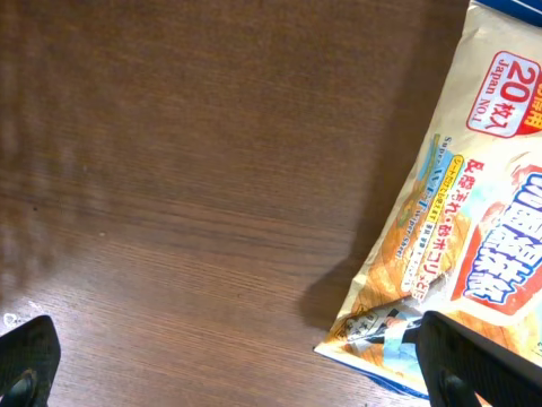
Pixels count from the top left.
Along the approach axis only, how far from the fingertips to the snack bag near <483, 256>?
I'd say 9.1 cm.
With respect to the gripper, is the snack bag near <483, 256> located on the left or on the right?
Right!
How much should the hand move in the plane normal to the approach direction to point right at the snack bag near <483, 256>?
It's 13.0 cm right and 3.7 cm down in the gripper's frame.
